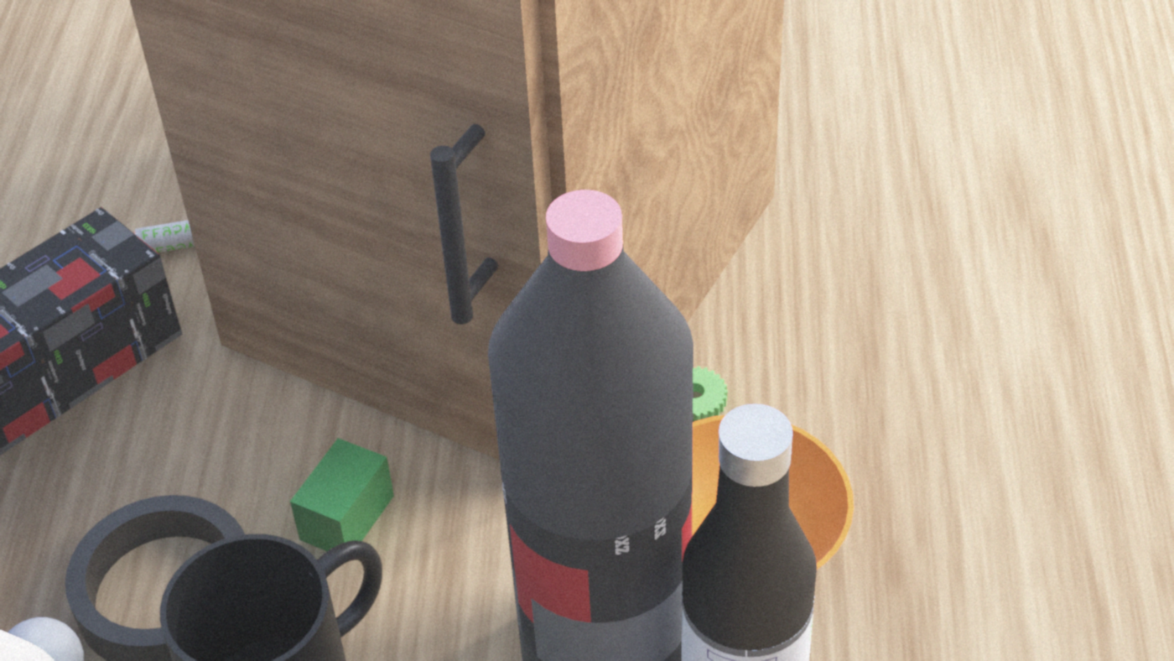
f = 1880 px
1. Distance of the spot at pixel 338,346 from the lens?
(A) 106.1cm
(B) 207.8cm
(A) 106.1cm
2. please estimate depth for the bottle located at 594,445
(A) 160.3cm
(B) 78.2cm
(B) 78.2cm
3. I want to know how far the block located at 342,496 is from the camera.
(A) 58.5cm
(B) 100.5cm
(C) 172.4cm
(D) 295.8cm
(B) 100.5cm
4. Report the point-to-point distance between the block located at 342,496 and the bottle located at 594,445.
(A) 44.9cm
(B) 26.3cm
(B) 26.3cm
5. Estimate how far the spot at pixel 65,397 lies from the spot at pixel 326,460 in the physical scene.
(A) 29.3cm
(B) 10.8cm
(C) 48.2cm
(D) 17.8cm
(D) 17.8cm
6. How far from the camera would you say the spot at pixel 792,24 is?
(A) 206.7cm
(B) 131.8cm
(C) 84.1cm
(D) 324.1cm
(B) 131.8cm
7. Guess how far the spot at pixel 511,148 is from the lens.
(A) 8.3cm
(B) 18.2cm
(C) 39.7cm
(D) 87.0cm
(D) 87.0cm
8. For this image, determine the depth of the spot at pixel 65,397.
(A) 33.4cm
(B) 60.4cm
(C) 109.1cm
(D) 197.1cm
(C) 109.1cm
